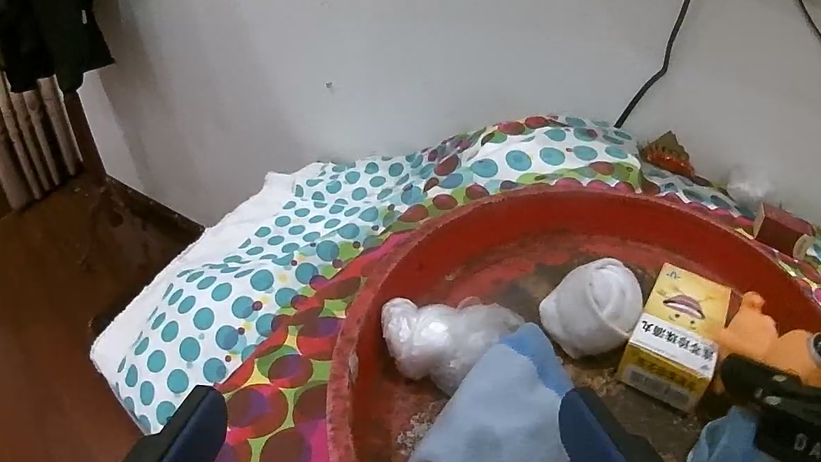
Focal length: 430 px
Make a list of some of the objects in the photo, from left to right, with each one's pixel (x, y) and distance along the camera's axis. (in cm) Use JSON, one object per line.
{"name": "clear plastic bag", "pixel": [442, 343], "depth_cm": 19.2}
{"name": "white rolled sock", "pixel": [597, 306], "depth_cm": 19.9}
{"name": "yellow medicine box", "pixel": [670, 355], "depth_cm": 18.0}
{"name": "clear plastic bag", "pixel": [750, 187], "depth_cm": 32.3}

